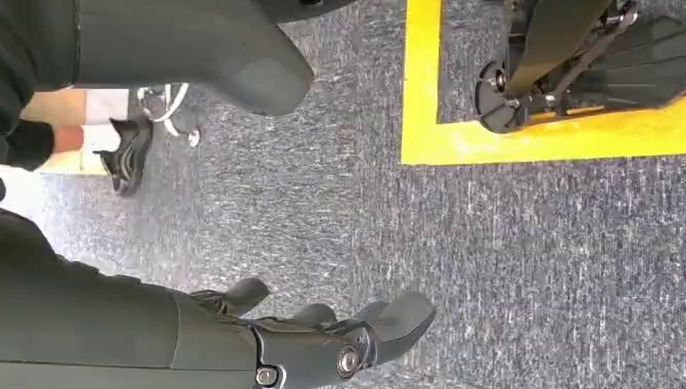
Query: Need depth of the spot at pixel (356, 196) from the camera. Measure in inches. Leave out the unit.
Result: 31.2
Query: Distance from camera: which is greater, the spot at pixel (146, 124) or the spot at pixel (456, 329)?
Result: spot at pixel (146, 124)
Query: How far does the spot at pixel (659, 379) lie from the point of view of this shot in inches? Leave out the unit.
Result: 19.7
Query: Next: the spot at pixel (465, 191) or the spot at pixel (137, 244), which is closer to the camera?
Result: spot at pixel (465, 191)
